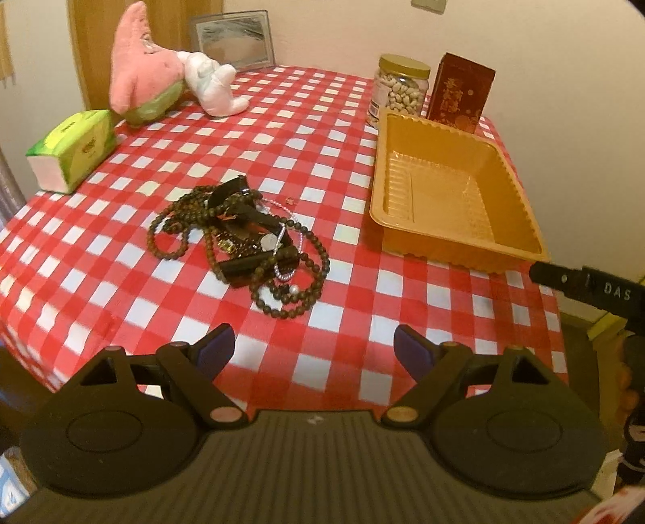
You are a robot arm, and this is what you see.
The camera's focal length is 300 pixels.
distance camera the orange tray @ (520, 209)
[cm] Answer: Approximately 31.9 cm.
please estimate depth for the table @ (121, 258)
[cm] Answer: Approximately 27.9 cm.
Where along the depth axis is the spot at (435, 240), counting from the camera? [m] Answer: Approximately 0.287 m.
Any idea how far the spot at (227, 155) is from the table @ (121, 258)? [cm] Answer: Approximately 21.6 cm.
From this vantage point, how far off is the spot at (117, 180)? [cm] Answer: Approximately 36.2 cm.
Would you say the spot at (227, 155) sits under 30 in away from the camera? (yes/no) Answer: Yes.
